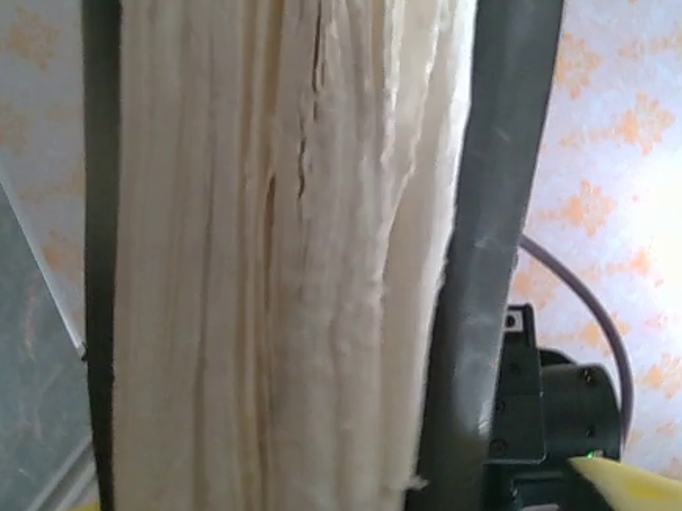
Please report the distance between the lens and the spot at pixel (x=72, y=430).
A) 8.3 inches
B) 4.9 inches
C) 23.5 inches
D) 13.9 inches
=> C) 23.5 inches
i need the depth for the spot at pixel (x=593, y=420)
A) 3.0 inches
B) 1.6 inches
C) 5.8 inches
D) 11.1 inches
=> D) 11.1 inches
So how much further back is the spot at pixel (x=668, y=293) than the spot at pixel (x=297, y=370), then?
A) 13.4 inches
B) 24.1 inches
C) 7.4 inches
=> B) 24.1 inches
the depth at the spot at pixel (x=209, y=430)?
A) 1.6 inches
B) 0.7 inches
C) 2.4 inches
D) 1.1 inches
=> C) 2.4 inches
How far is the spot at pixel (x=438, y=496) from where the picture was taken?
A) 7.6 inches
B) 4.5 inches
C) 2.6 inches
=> C) 2.6 inches
